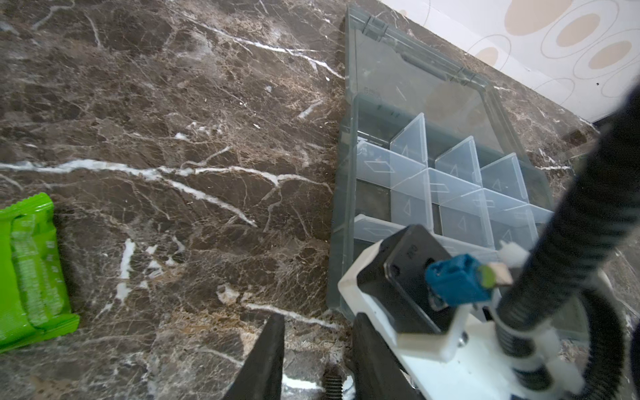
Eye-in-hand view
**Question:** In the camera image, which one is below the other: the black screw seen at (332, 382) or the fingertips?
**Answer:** The black screw seen at (332, 382) appears below the fingertips in the camera image.

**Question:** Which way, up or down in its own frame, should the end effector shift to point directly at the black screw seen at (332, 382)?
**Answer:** Move the gripper down.

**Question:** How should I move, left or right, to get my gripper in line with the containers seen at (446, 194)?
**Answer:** right

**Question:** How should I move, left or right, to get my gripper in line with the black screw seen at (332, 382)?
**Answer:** right

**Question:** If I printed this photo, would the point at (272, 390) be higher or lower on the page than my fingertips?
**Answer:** In the photo, the point at (272, 390) appears lower than the fingertips.

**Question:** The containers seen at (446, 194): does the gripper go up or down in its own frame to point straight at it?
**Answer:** You'd move down.

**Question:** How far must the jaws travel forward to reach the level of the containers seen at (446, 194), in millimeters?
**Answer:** It's 171 mm.

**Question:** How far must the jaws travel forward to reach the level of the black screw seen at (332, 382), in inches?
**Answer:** 1.4 in more.

